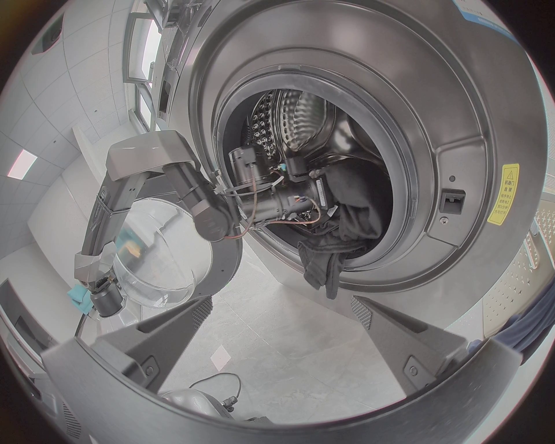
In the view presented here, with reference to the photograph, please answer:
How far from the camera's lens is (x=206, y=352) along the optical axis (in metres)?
0.490

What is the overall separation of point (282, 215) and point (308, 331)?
0.456 meters

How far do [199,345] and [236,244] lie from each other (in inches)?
23.80

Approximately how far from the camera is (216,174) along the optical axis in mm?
323

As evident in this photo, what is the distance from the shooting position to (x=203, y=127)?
0.737 feet

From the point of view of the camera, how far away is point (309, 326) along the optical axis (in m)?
0.452

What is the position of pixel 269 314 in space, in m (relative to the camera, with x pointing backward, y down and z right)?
(-0.555, 0.380, -0.032)

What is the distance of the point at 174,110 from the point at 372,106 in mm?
346

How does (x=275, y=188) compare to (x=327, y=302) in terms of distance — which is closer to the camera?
(x=275, y=188)

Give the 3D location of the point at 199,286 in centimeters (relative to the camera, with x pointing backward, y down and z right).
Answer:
(-38.5, 18.8, -22.7)

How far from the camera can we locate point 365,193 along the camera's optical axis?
16.1 cm

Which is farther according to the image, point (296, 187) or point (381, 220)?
point (296, 187)

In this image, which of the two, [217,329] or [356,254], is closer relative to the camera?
[356,254]

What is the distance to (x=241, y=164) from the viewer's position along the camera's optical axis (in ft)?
0.641

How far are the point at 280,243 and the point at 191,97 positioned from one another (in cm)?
33.8

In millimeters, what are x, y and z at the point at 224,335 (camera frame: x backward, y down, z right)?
(-540, 505, -236)

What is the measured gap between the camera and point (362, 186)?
0.164 m

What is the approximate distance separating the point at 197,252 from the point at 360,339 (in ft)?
1.758

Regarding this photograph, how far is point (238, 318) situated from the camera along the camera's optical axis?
1.943ft

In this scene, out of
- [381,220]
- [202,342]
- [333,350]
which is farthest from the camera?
[202,342]

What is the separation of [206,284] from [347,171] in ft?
1.466

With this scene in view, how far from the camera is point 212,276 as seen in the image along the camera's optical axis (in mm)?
400

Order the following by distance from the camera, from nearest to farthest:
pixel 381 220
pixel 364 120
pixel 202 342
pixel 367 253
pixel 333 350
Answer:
pixel 364 120, pixel 381 220, pixel 367 253, pixel 333 350, pixel 202 342
